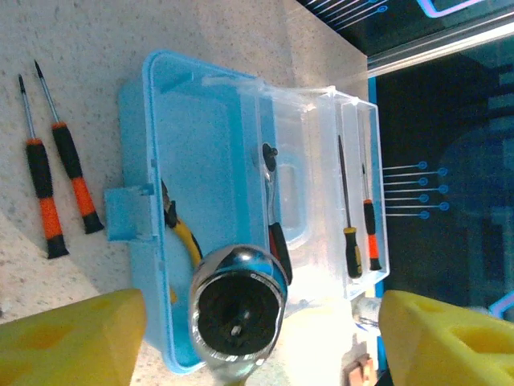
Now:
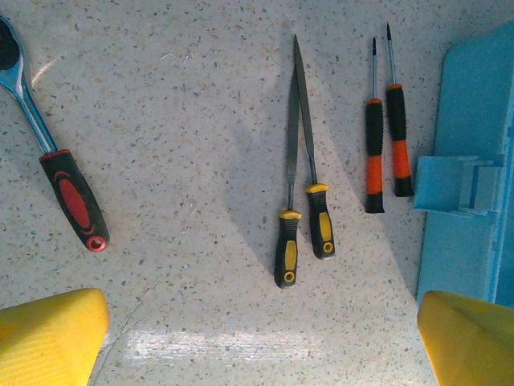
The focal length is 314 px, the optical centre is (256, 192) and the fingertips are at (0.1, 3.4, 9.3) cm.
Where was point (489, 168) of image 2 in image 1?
[144, 197]
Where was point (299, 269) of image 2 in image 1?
out of view
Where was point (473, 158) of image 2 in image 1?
[137, 187]
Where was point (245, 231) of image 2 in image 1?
out of view
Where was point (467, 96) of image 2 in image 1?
[133, 130]
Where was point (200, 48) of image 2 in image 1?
out of view
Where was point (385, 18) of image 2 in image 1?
[34, 56]
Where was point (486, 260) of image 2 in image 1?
[156, 281]
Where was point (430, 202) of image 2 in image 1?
[118, 232]
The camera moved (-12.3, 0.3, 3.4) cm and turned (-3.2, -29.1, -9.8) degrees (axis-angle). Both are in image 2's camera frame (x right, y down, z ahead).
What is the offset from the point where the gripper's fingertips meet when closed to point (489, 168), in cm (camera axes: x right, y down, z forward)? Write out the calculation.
Same point in image 1: (144, 197)
Lens distortion: small
With the camera's turn undone = (144, 197) rotated by (3.2, 29.1, 9.8) degrees = (310, 175)
Disparity in x = 310 - 489 = -179 px
Pixels from centre = 310 - 256 = 54 px
Depth = (focal length × move right - pixels from centre × move ahead) / disparity = (314 × (-12.3) - 54 × 3.4) / (-179) = (-3862.2 - 183.6) / (-179) = -4045.8 / (-179) = 22.6 cm
Right of the camera ≈ 17.0 cm
Down from the camera ≈ -1.8 cm
From the fingertips = (right, down, depth) - fingertips = (17.0, -1.8, 22.6) - (0.1, 3.4, 9.3) = (16.9, -5.2, 13.3) cm
Would closing now pinch that exact spot? no
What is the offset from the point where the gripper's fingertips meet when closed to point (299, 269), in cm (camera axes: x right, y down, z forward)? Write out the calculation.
Same point in image 1: out of view, so can't triangulate
Depth ≈ 25.7 cm
Right of the camera = (x - centre x) × depth / focal length = (299 - 256) × 25.7 / 314 = 3.5 cm
Down from the camera = (y - centre y) × depth / focal length = (269 - 192) × 25.7 / 314 = 6.3 cm
From the fingertips = (right, down, depth) - fingertips = (3.5, 6.3, 25.7) - (0.1, 3.4, 9.3) = (3.4, 2.9, 16.4) cm
Would closing now pinch that exact spot? no
